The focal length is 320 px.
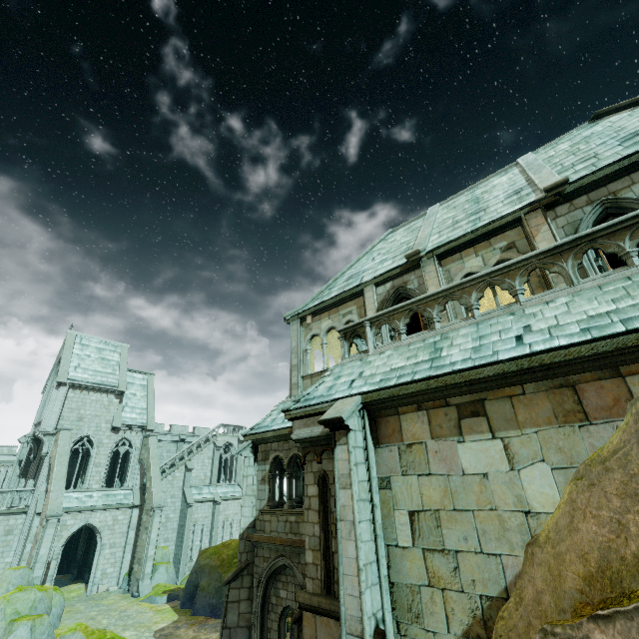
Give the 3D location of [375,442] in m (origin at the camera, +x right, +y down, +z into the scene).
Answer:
(1.31, 2.87, 7.44)

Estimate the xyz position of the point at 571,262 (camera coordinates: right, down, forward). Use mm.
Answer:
(5369, -1223, 6805)

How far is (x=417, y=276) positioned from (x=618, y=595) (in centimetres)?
1001

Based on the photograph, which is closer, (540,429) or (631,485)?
(631,485)

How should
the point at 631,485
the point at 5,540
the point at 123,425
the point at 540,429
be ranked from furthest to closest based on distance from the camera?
the point at 123,425 > the point at 5,540 > the point at 540,429 > the point at 631,485

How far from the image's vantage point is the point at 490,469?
5.78 metres

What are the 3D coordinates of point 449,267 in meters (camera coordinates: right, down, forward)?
(4.59, -1.85, 11.26)

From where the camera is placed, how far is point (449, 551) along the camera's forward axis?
5.80m

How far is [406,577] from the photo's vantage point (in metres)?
6.12

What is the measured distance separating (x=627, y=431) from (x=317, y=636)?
7470mm

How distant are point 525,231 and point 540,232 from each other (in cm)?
48

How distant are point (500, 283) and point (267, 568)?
38.8ft

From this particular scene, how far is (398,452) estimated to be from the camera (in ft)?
23.0

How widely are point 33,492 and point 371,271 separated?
101 feet

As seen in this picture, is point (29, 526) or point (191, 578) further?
point (29, 526)

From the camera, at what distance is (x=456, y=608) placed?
18.0ft

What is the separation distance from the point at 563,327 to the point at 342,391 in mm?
4857

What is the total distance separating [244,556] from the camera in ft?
37.8

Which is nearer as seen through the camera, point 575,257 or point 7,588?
point 575,257

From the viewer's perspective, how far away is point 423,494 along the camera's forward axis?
639cm

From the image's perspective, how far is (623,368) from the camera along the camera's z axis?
16.5 feet

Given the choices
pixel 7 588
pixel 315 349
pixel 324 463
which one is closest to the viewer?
pixel 324 463

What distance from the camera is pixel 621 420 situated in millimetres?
4871
